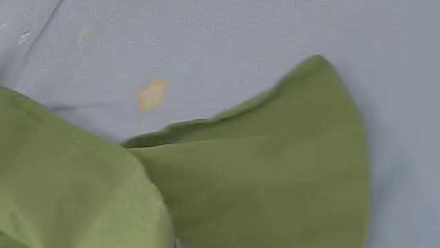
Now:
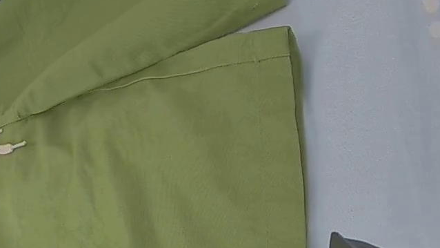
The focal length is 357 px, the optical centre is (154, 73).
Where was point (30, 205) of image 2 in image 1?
out of view
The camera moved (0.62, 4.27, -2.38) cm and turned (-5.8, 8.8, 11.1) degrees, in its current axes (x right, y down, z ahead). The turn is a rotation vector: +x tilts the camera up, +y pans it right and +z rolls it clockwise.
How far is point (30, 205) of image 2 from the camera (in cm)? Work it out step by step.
Same point in image 1: out of view, so can't triangulate
Estimated depth ~ 28.8 cm
